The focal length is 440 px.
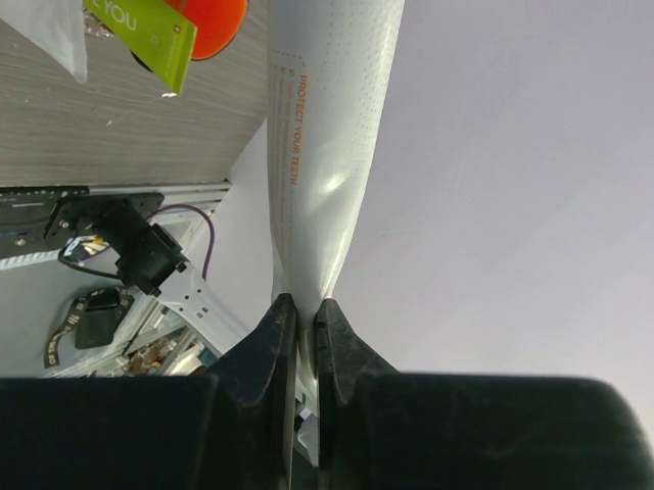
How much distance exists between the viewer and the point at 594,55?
0.692 metres

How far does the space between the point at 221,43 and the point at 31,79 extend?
0.595 feet

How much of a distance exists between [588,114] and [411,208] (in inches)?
12.23

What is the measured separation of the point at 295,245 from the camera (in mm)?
126

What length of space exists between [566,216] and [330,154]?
736mm

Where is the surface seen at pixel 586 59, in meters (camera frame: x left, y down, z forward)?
(-0.401, -0.288, 0.695)

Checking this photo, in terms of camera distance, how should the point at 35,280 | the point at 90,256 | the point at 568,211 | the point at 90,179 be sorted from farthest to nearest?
the point at 568,211 → the point at 90,256 → the point at 35,280 → the point at 90,179

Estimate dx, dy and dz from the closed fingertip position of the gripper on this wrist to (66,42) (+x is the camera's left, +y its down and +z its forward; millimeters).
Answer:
(106, -108, 39)

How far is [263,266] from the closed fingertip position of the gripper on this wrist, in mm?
780

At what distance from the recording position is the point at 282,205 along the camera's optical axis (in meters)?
0.123

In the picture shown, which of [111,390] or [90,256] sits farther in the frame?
[90,256]

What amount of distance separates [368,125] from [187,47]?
0.188 metres

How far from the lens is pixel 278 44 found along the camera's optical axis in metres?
0.108

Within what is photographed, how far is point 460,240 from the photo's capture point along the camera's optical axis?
79.1 cm

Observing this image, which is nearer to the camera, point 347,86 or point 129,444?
point 129,444

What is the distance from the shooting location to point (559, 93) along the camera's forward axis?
71.3 cm

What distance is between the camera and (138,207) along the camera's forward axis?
26.73 inches

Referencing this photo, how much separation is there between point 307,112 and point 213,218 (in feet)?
2.844

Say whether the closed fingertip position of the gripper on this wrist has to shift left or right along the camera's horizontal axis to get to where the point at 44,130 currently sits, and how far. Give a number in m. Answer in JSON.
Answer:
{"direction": "left", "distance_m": 0.289}

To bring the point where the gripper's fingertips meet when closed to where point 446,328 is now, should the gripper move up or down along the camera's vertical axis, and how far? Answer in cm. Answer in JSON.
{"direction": "down", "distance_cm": 13.5}

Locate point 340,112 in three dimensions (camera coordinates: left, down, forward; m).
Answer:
(-0.003, -0.033, 0.111)

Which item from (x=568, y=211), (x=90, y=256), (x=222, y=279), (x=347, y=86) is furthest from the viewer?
(x=222, y=279)

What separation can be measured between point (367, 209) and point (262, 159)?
231 millimetres

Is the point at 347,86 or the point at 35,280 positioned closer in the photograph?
the point at 347,86

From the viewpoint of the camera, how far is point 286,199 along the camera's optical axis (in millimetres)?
122

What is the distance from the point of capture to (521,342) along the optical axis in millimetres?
792

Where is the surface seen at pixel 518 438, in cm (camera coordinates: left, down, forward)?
(-1.4, 1.4, 3.1)
